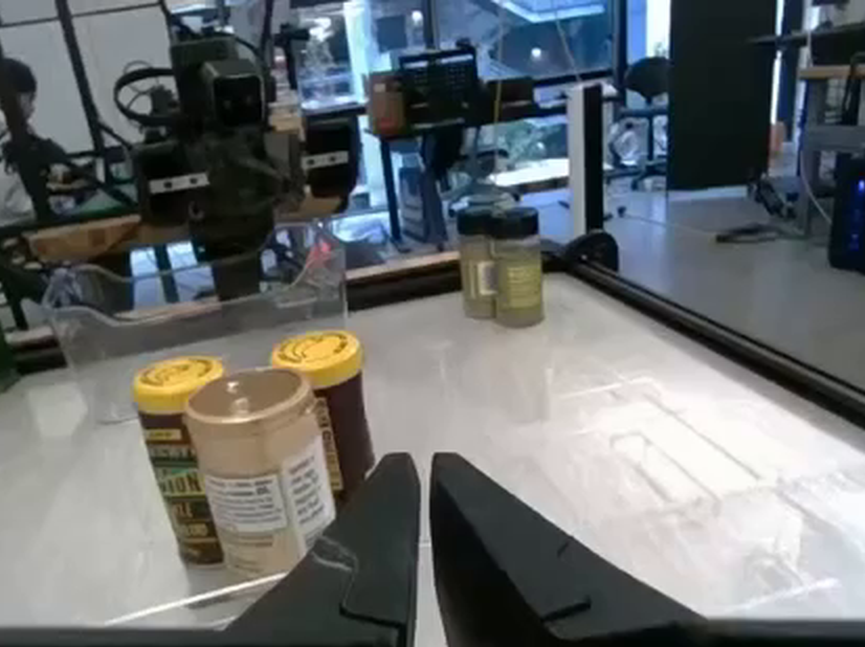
Question: Please report the distance between the fingertips and the yellow-lidded spice jar @ column 166, row 384. I need it in m. Just the number.
Answer: 0.259

Question: Relative to the TCP, is the lid @ column 323, row 352 off to the right? Reply YES or NO.
Answer: NO

Question: How far left or right should I steer the arm to line up with the tan-lidded jar @ column 254, row 430? I need it in m. Just the number. Count right as positive.
Answer: -0.060

Question: Please estimate how far the tan-lidded jar @ column 254, row 430 lies ahead of the gripper tips along its pointing axis. I need it in m. Just the number.
Answer: 0.165

